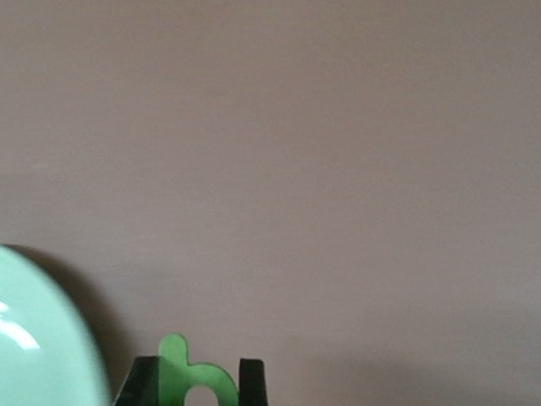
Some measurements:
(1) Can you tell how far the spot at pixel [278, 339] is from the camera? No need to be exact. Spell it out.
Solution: ten inches
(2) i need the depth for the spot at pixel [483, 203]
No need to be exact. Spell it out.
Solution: ten inches
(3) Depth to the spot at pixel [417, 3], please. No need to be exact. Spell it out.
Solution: eleven inches
